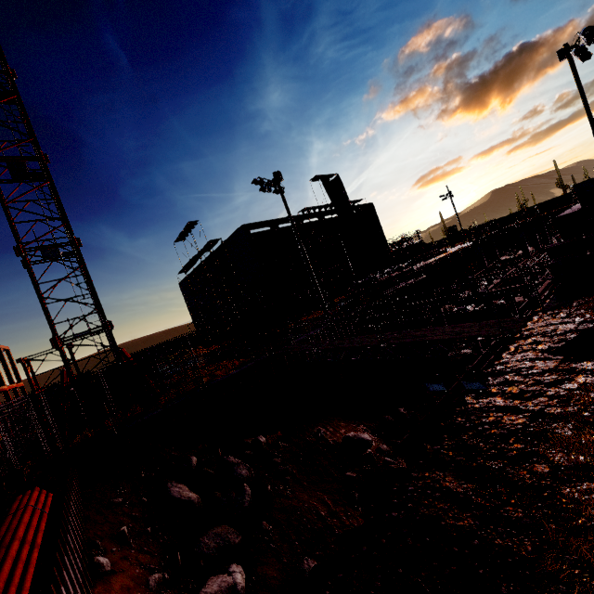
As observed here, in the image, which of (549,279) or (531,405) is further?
(549,279)

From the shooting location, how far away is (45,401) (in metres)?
11.8

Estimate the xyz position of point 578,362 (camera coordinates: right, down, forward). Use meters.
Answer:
(5.08, 1.18, 5.35)

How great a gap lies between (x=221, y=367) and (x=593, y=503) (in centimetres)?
1686

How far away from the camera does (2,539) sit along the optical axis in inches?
201

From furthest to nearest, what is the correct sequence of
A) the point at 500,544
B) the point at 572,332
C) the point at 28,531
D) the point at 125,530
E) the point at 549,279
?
the point at 549,279 > the point at 125,530 > the point at 572,332 > the point at 28,531 > the point at 500,544

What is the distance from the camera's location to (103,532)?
882cm

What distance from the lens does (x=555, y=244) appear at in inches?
357

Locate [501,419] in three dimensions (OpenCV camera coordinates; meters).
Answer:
(3.17, 1.89, 4.61)

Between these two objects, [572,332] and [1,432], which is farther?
[1,432]

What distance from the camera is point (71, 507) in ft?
26.8

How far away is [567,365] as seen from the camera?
5.39 meters

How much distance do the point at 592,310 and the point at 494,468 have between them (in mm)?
5833

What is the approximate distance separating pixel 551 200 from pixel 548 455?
74.1 meters

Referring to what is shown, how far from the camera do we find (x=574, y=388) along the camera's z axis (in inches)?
183

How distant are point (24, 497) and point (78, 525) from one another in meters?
2.23

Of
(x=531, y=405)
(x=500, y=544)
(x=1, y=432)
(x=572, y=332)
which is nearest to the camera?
(x=500, y=544)

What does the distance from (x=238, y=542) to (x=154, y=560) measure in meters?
2.35

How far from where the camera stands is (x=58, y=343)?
49.9ft

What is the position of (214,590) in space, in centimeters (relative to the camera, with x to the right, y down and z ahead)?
(-200, 714, 722)

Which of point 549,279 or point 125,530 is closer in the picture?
point 125,530

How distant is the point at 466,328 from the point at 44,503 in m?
11.8

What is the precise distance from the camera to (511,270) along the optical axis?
33.0 meters
